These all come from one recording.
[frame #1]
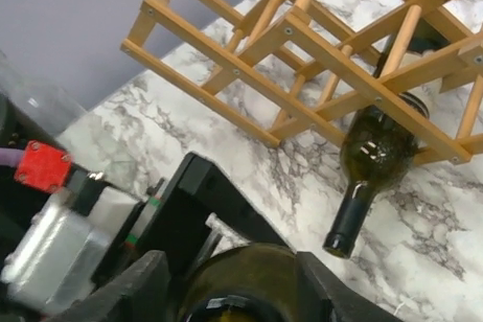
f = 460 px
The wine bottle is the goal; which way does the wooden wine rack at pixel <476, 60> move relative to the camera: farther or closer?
closer
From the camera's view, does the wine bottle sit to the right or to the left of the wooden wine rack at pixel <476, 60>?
left
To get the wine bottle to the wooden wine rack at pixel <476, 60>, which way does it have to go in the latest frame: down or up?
up
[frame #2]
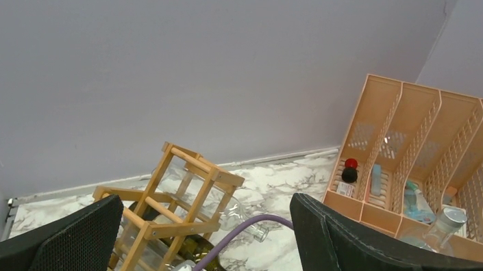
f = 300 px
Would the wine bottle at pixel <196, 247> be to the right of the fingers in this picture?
no
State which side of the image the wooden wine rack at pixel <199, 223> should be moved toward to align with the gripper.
right
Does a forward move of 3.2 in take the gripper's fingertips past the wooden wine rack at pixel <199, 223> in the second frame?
no
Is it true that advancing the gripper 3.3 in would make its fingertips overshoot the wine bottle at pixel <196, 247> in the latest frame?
no
